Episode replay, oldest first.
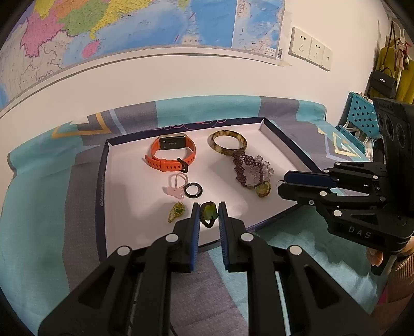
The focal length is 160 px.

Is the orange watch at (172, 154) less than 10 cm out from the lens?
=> No
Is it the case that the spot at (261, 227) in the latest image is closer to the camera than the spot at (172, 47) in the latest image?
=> Yes
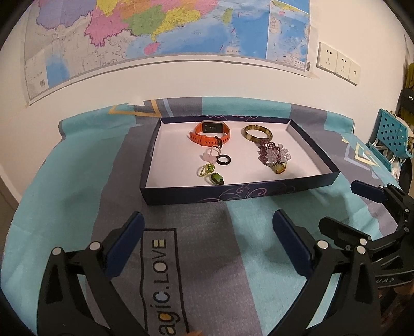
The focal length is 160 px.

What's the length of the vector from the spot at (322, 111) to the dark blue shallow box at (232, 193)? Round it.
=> The distance is about 48 cm.
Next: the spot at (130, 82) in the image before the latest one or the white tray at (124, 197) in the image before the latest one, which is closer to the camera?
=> It looks like the white tray at (124, 197) in the image before the latest one is nearer.
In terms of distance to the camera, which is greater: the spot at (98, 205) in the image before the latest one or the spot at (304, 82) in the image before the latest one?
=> The spot at (304, 82) in the image before the latest one, I'd say.
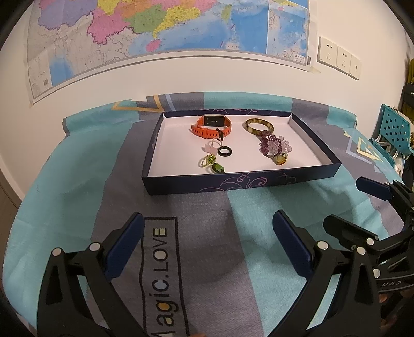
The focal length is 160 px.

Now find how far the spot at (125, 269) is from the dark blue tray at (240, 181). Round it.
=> About 16 cm, straight-line.
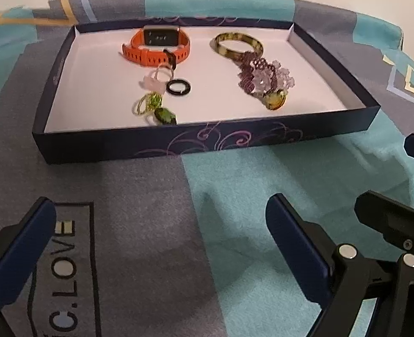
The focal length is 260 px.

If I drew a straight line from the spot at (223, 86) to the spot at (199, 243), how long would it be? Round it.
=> Somewhere around 15 cm.
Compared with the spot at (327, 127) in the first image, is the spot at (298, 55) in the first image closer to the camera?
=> Yes
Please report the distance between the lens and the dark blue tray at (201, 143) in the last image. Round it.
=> Roughly 18 cm.
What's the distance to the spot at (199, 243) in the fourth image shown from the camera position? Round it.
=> Maybe 15 cm.
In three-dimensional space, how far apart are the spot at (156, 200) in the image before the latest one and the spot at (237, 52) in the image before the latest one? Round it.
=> About 37 cm.
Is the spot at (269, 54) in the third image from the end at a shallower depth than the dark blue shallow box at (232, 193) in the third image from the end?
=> No
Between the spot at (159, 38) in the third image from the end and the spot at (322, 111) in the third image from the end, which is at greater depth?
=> The spot at (322, 111) in the third image from the end sits farther back.
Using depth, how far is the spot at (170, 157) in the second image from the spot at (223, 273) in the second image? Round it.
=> Roughly 19 cm.
